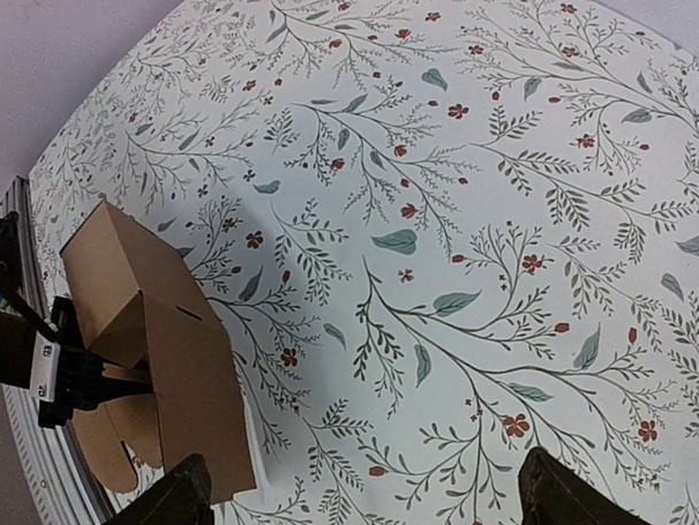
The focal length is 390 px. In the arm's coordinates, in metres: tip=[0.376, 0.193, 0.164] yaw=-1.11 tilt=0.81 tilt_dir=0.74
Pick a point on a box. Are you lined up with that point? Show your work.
Box: at (142, 308)
Where the gripper would land if lowered vertically: (432, 435)
Offset right in the picture ≈ -0.163 m
Offset up in the picture ≈ 0.076 m
Picture right, in the arm's axes = (cos(yaw), sin(yaw)) = (cos(-1.11), sin(-1.11)) = (0.445, -0.896)
Picture up, in the arm's axes = (-sin(yaw), cos(yaw)) = (0.896, 0.445)
Move = offset right · picture right + offset up · picture up = -0.163 · (0.445, -0.896) + 0.076 · (0.896, 0.445) = (-0.004, 0.180) m
Target = tip + move = (0.376, 0.193) + (-0.004, 0.180) = (0.372, 0.373) m
Length of the move = √((-0.004)² + 0.180²) = 0.180 m
Lined up (within 0.02 m)? 0.180 ≥ 0.02, so no
